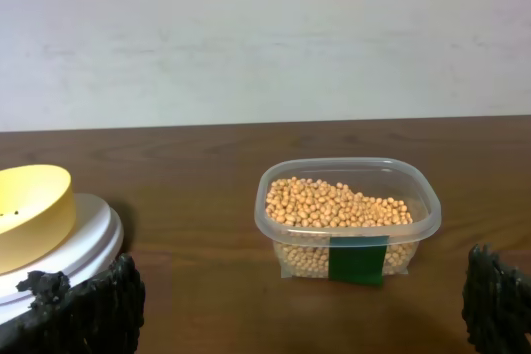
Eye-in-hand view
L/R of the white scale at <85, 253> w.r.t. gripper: Left.
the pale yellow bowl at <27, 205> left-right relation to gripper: Left.
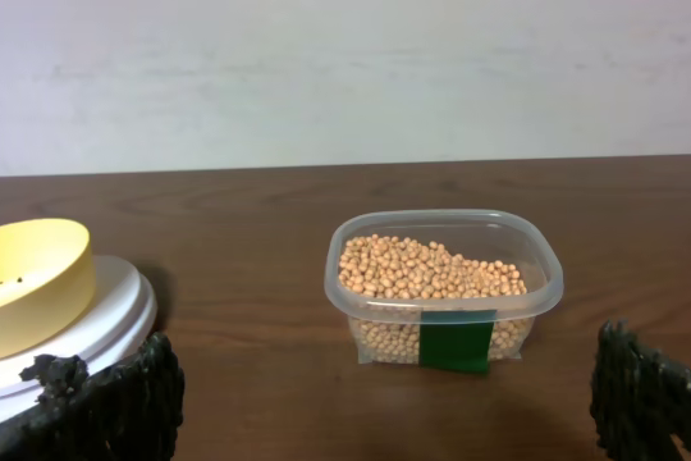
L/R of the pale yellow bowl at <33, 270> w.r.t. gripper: Left.
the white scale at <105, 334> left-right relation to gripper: Left.
